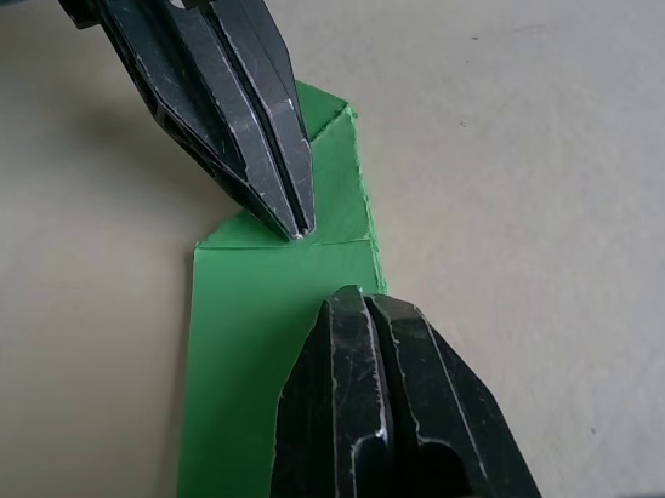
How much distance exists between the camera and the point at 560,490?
87 millimetres

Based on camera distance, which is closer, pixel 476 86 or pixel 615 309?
pixel 615 309

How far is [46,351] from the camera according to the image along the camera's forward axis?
10.4cm

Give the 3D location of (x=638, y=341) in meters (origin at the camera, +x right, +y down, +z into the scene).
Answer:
(0.064, 0.019, 0.098)

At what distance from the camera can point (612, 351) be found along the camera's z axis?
3.82 inches

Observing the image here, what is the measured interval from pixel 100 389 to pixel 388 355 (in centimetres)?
6.5

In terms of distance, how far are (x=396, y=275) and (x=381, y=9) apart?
90mm

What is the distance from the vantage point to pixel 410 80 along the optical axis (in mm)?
132

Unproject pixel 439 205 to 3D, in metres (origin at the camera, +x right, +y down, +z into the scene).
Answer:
(0.026, -0.011, 0.114)

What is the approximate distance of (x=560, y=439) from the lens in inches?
3.57

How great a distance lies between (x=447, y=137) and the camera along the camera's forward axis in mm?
123

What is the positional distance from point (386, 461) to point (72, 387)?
74mm

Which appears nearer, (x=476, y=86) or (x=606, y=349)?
(x=606, y=349)

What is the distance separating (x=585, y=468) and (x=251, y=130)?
0.093 metres

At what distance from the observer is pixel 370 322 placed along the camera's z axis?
3.32 inches

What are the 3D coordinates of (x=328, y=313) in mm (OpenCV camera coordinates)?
(-1, 12, 86)

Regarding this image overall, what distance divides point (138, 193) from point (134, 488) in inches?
2.70

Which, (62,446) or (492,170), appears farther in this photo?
(492,170)

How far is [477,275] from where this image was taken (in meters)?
0.106

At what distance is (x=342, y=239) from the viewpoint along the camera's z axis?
11.3 cm

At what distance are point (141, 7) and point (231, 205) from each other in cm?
4.7
